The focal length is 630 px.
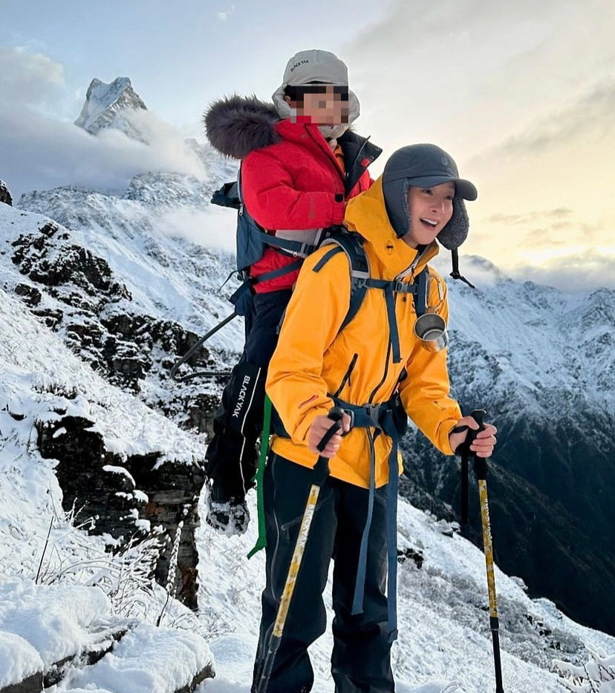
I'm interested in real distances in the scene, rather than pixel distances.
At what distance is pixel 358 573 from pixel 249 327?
141 centimetres

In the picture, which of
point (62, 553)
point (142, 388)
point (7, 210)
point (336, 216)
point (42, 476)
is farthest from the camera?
point (7, 210)

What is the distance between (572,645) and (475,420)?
128 ft

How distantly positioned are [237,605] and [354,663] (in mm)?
8568

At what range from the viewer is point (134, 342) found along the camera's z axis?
2327cm

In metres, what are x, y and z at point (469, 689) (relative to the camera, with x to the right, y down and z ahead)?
(3.76, 7.96, 14.15)

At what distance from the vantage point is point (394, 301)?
117 inches

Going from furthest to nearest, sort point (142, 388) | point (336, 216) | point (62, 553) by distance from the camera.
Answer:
point (142, 388), point (62, 553), point (336, 216)

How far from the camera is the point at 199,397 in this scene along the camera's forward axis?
20366 millimetres

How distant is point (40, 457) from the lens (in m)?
8.09

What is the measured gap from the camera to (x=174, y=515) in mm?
9597

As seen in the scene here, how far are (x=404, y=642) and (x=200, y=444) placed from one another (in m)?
7.37

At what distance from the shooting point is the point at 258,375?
10.2 ft

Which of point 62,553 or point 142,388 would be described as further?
point 142,388

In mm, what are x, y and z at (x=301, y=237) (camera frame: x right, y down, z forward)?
(-27, -539, 3150)

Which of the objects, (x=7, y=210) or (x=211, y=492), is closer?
(x=211, y=492)

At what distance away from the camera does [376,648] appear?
113 inches

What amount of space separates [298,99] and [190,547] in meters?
8.45

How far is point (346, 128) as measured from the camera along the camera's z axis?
11.7 ft

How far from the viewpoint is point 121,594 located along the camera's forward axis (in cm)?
441

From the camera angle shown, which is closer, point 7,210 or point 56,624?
point 56,624

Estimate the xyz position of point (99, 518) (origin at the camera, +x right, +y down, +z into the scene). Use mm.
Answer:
(-2800, 2313, 8375)

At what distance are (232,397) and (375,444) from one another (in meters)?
0.75
